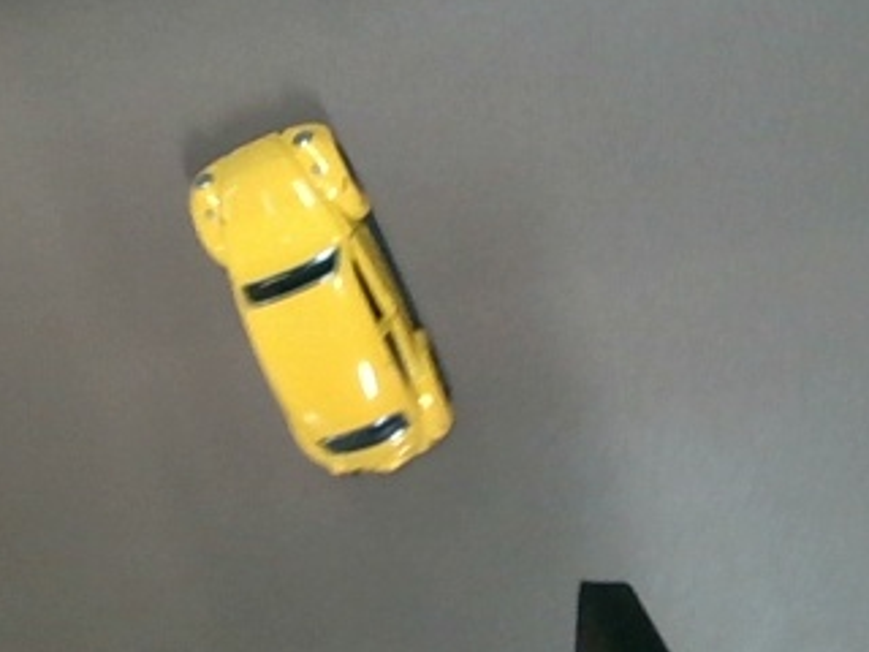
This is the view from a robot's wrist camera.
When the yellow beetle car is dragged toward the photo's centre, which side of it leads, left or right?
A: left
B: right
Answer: B: right
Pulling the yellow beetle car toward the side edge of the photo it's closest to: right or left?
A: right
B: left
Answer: B: left
